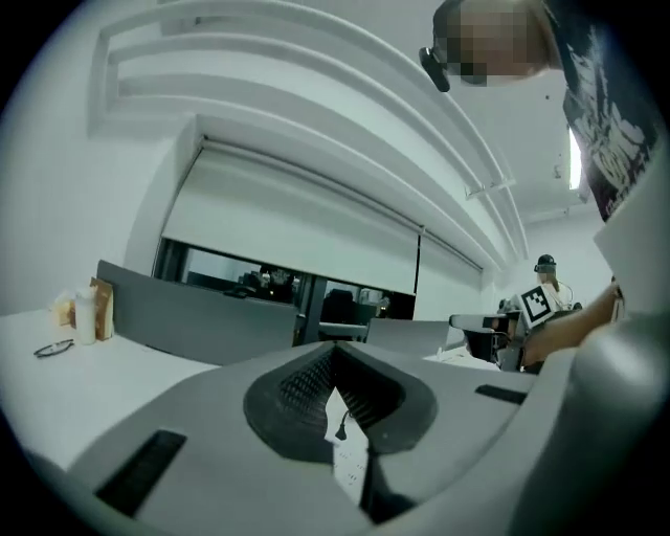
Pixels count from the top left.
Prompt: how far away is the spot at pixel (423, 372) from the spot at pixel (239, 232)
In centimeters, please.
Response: I get 87.5 centimeters.

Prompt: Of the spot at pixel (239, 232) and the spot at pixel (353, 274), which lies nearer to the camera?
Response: The spot at pixel (239, 232) is nearer the lens.

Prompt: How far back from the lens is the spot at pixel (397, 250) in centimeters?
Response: 116.1 centimeters, roughly.

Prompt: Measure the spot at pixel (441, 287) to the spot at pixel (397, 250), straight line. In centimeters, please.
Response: The distance is about 71.3 centimeters.

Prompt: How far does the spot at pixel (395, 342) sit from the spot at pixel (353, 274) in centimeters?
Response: Roughly 46.2 centimeters.

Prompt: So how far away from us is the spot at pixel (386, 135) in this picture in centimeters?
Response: Depth: 79.9 centimeters.

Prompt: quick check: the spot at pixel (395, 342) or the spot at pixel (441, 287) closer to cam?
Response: It looks like the spot at pixel (395, 342) is nearer.

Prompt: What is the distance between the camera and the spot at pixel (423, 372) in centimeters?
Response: 6.1 centimeters, roughly.

